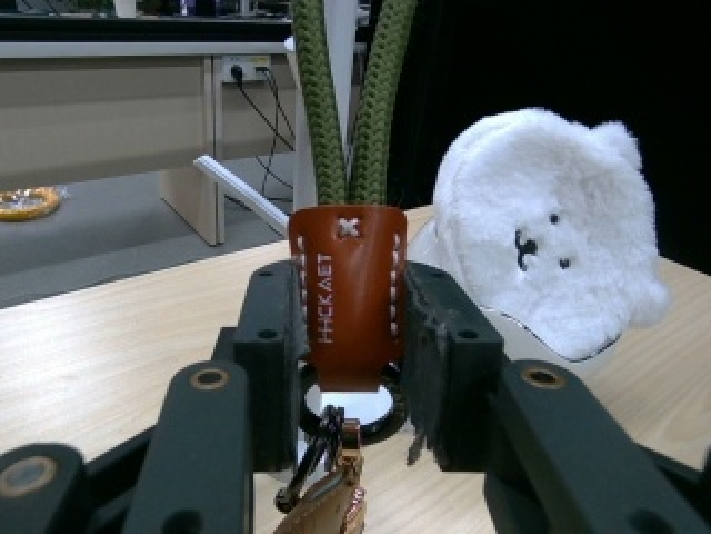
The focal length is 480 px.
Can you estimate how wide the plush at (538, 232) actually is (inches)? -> 5.6 in
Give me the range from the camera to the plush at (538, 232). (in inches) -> 10.7 in
